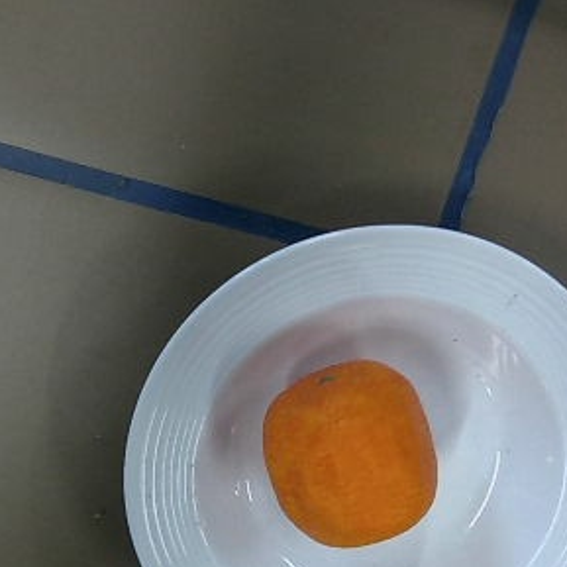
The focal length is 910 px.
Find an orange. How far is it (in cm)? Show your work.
Pixel: (348, 440)
Edge pixels: (321, 369), (379, 540)
Size in pixels = sqrt((379 - 321)^2 + (540 - 369)^2) = 181 px
Real size: about 7.5 cm
Depth = focal length * real size / size in pixels = 910 * 7.5 / 181 = 37.7 cm
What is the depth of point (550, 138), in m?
0.405
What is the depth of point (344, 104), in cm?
39.3
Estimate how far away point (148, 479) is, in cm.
40.0
